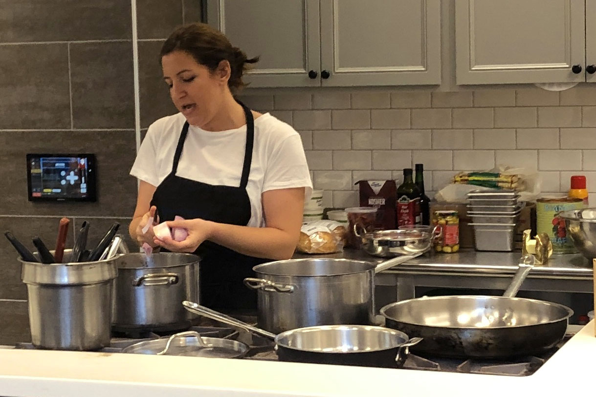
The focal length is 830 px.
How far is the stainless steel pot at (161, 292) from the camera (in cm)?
174.9
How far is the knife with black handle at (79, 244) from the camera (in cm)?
163.9
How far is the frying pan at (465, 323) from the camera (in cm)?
162.0
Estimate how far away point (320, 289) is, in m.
1.646
